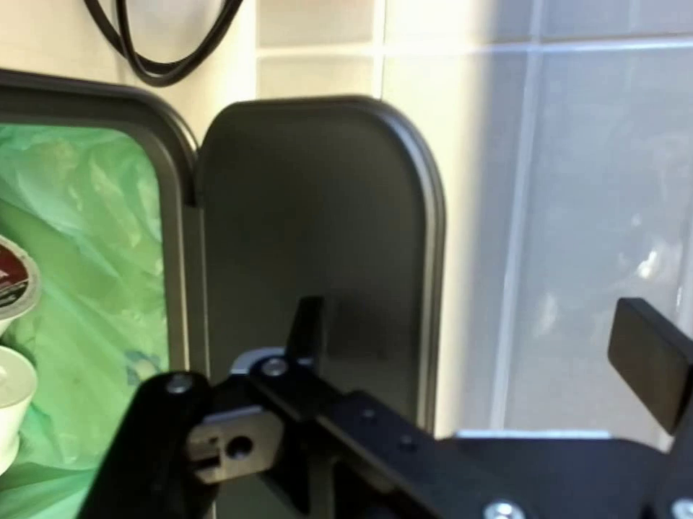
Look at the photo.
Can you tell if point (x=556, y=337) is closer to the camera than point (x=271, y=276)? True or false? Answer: False
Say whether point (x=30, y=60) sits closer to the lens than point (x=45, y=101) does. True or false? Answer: False
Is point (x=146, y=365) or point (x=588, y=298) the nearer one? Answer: point (x=146, y=365)
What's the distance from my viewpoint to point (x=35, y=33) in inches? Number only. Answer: 14.1
